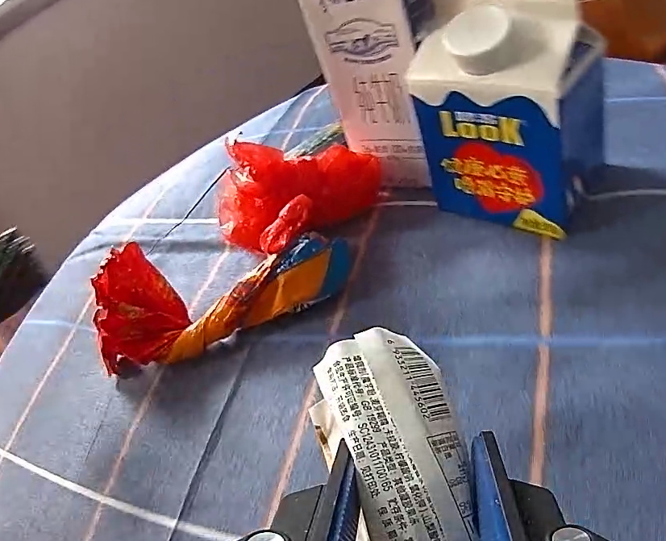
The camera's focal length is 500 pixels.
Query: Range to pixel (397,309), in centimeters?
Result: 21.7 cm.
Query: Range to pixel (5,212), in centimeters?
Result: 110.2 cm.
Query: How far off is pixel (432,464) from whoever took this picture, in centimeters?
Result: 10.5 cm.
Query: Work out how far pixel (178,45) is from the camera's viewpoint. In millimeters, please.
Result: 1436 mm.
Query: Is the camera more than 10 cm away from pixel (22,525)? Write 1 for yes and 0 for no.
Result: 1
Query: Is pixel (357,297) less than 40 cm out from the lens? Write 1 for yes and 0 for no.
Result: 1
